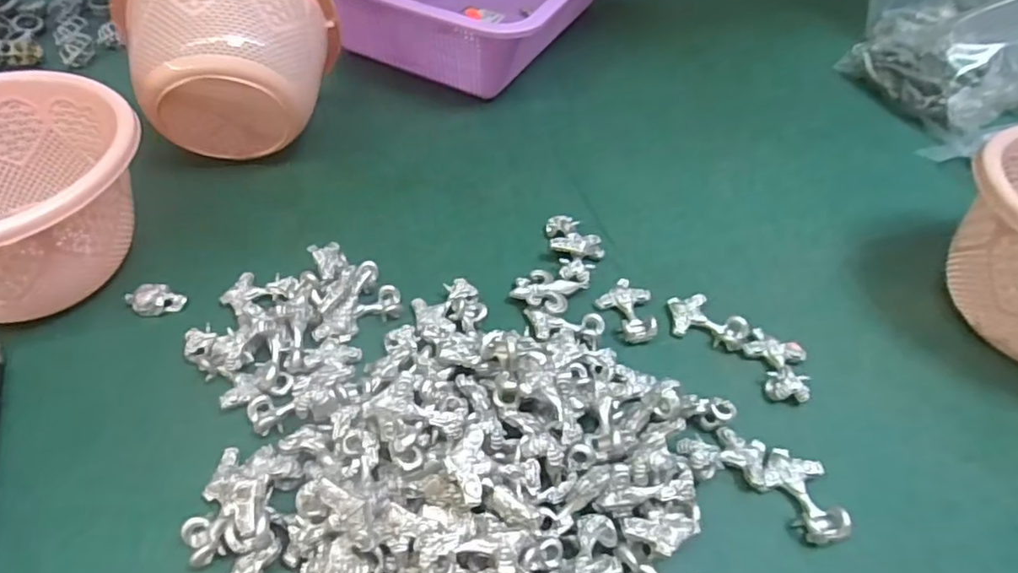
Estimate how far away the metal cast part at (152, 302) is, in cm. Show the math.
Endpoints: (124, 299), (187, 299)
Actual size ≈ 3.6 cm
Size in the image = 187 − 124 = 63 px
Focal length ≈ 610 px
Distance = focal length × actual size ÷ size in the image = 610 × 3.6 ÷ 63 = 34.9 cm
